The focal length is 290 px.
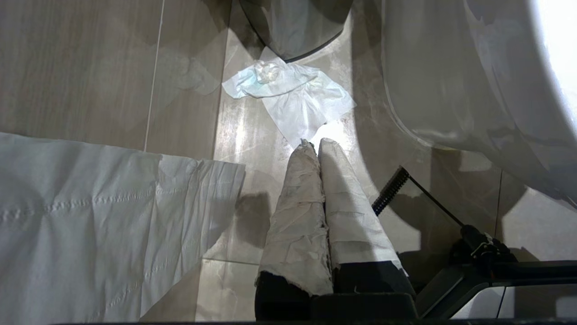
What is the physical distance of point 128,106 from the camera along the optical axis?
32.1cm

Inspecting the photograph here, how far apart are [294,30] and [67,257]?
1.643ft

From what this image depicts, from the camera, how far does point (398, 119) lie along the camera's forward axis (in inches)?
25.25

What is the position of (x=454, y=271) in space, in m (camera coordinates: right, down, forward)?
(0.246, 0.159, 0.437)

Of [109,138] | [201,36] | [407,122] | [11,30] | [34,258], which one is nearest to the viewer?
[34,258]

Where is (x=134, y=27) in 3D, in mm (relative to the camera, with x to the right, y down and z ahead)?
(-168, -148, 312)

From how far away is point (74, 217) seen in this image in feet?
0.40

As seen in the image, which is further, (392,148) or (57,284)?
(392,148)

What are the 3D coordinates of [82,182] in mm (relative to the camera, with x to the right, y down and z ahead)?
(-87, 7, 122)

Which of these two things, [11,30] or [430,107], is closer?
[11,30]

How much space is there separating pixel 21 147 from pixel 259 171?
0.55 meters

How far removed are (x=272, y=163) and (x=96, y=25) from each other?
42.1 centimetres

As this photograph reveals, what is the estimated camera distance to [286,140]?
643mm

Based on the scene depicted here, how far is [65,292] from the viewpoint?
119 mm

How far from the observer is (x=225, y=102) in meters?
0.65

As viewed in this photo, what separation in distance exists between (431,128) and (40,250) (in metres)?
0.60

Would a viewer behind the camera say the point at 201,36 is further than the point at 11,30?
Yes

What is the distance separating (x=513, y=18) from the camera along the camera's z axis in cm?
22.3

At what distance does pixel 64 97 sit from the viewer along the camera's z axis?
24.4 centimetres

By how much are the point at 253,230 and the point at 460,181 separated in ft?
1.54

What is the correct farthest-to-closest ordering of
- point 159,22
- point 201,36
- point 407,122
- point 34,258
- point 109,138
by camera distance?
point 407,122 > point 201,36 > point 159,22 > point 109,138 > point 34,258

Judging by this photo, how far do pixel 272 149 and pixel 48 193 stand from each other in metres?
0.54

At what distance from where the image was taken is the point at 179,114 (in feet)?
1.47
